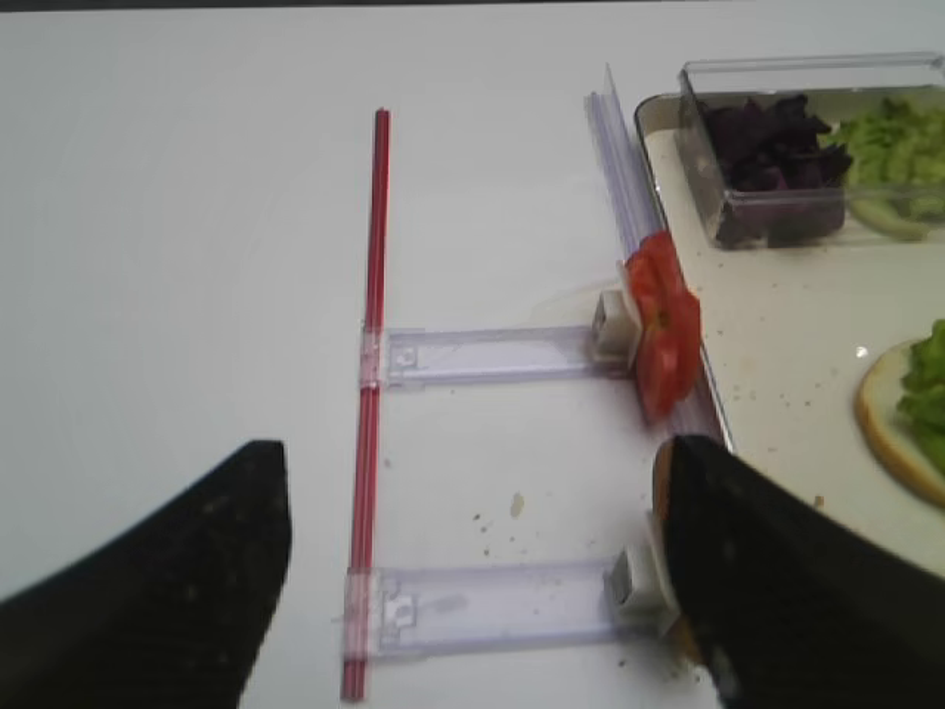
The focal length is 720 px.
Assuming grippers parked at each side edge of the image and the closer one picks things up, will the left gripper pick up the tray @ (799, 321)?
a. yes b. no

b

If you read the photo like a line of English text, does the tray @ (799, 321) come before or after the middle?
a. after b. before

a

